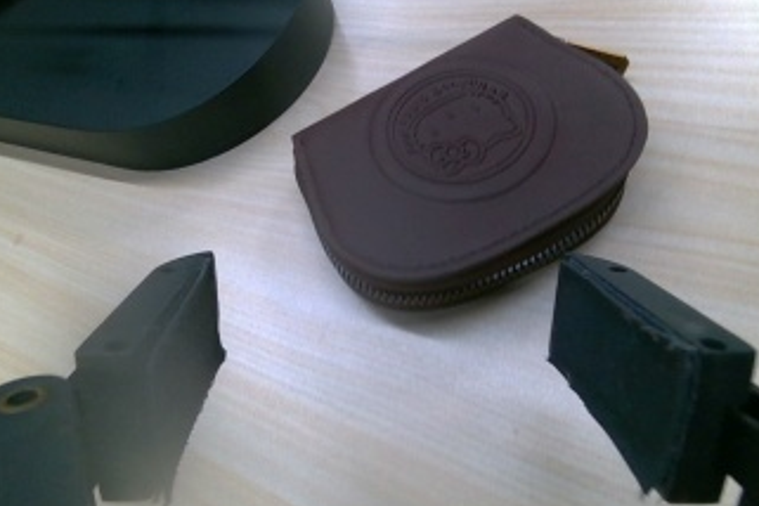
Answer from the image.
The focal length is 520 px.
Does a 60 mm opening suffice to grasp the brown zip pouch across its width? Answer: no
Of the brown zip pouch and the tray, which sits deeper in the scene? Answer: the tray
